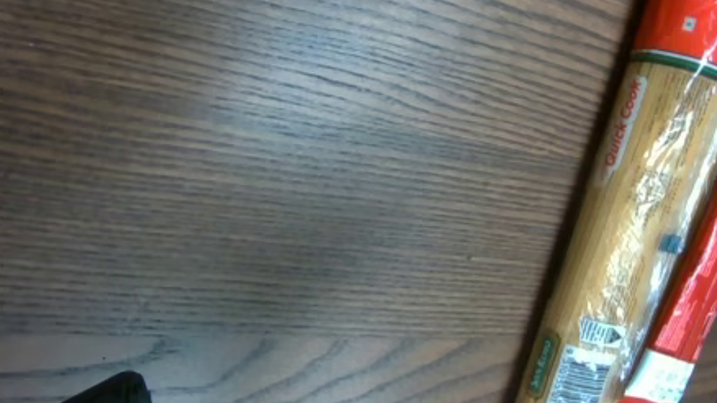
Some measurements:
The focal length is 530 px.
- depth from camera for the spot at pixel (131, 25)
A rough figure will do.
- 0.19 m
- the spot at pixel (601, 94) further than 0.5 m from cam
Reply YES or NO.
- NO
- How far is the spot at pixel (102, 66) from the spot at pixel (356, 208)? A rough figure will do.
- 0.10 m
